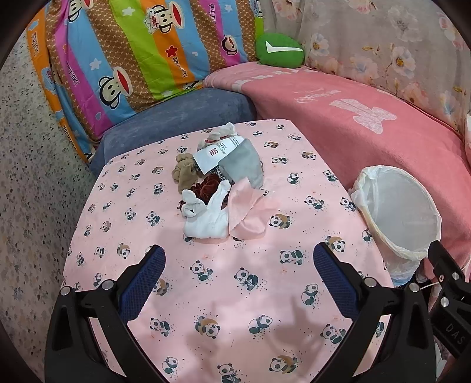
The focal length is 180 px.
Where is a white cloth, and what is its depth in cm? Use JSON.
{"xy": [208, 221], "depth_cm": 27.9}
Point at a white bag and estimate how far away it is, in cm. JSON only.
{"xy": [390, 210], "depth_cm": 38.2}
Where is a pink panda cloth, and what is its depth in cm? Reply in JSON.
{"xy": [229, 299], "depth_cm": 21.8}
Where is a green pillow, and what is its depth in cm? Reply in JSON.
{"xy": [275, 49], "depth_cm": 93.1}
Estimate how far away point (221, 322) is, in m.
0.197
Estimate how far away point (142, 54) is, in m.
0.597
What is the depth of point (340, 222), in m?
0.275
